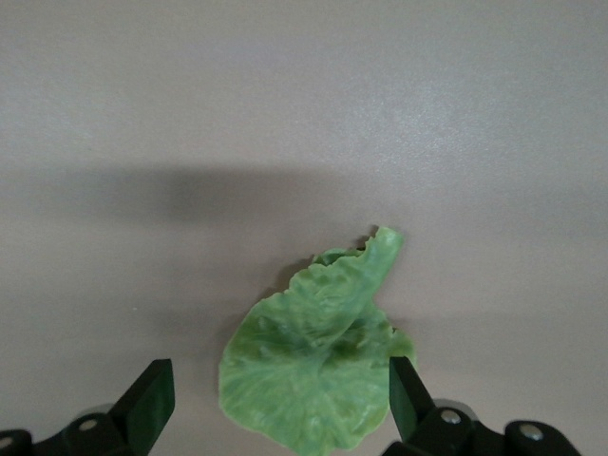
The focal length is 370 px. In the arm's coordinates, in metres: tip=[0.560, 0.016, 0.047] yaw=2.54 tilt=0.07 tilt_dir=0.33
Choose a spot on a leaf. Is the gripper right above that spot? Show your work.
Leaf: at (313, 366)
Going straight down, the gripper lands at: (289, 324)
Error right in the picture ≈ 0.013 m
Error up in the picture ≈ -0.026 m
Picture right, in the arm's axes = (cos(yaw), sin(yaw)) = (cos(2.54), sin(2.54)) = (-0.824, 0.566)
Picture up, in the arm's axes = (-sin(yaw), cos(yaw)) = (-0.566, -0.824)
Move = error right × picture right + error up × picture up = 0.013 × (-0.824, 0.566) + (-0.026) × (-0.566, -0.824) = (0.004, 0.029) m
New position = tip + move = (0.560, 0.016) + (0.004, 0.029) = (0.564, 0.045) m
Distance to move = √(0.004² + 0.029²) = 0.029 m
Lined up (within 0.02 m)? 0.029 ≥ 0.02, so no
